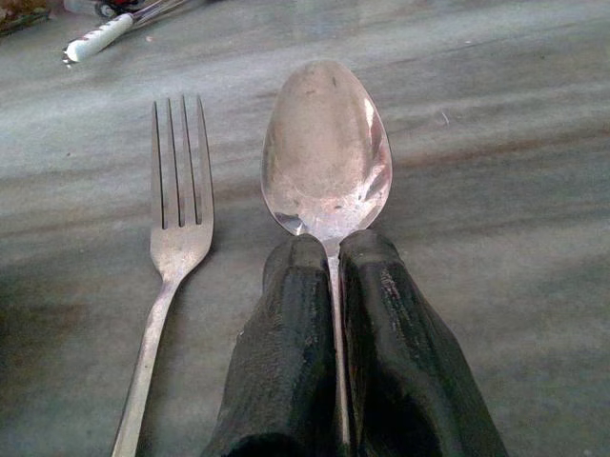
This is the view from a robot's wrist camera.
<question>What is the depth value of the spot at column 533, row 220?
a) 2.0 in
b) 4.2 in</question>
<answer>b) 4.2 in</answer>
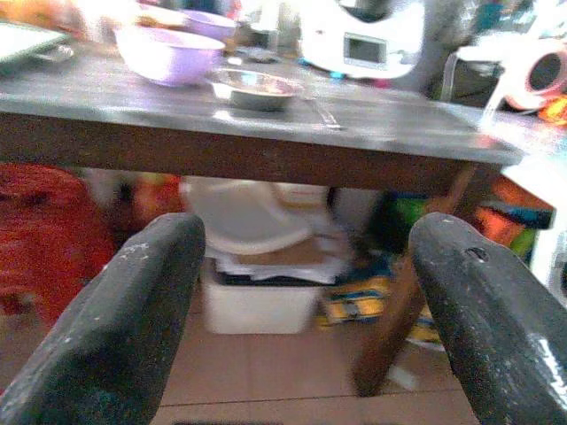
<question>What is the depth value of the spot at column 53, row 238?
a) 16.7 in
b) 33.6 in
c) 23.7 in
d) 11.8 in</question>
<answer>c) 23.7 in</answer>
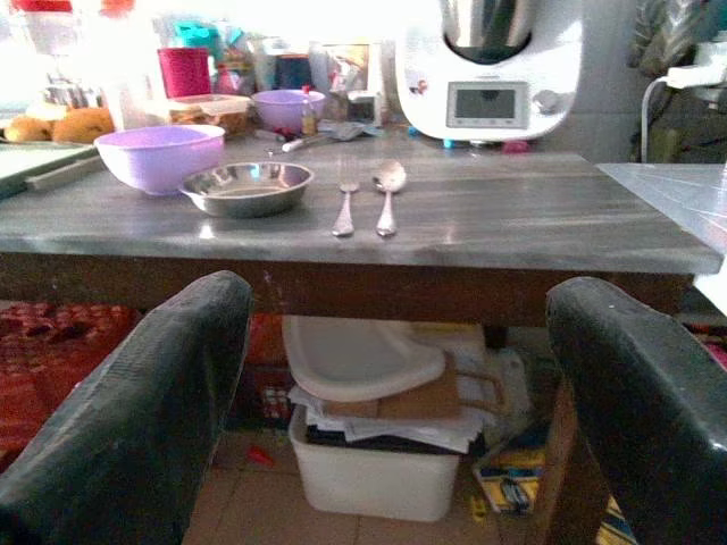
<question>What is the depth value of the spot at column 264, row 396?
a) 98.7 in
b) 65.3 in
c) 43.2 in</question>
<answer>c) 43.2 in</answer>
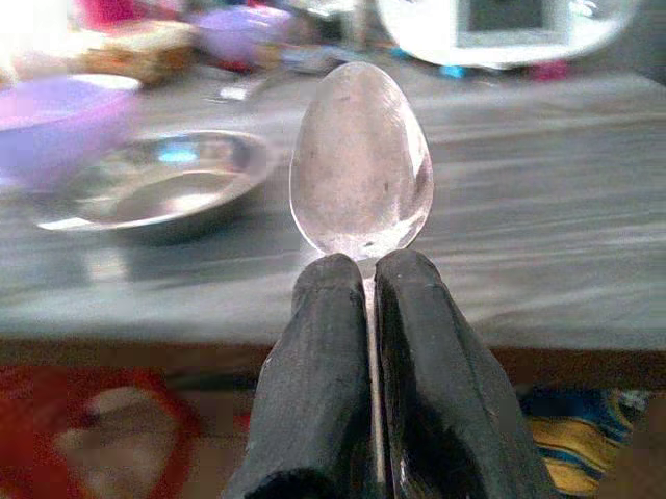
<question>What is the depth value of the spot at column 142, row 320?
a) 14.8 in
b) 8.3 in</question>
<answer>b) 8.3 in</answer>
